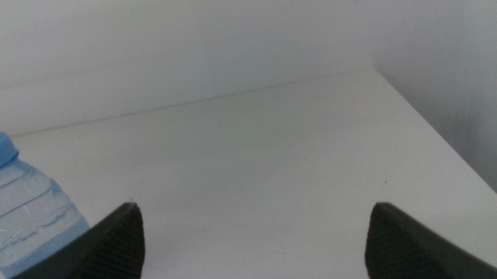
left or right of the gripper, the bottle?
left
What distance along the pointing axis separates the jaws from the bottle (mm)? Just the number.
107
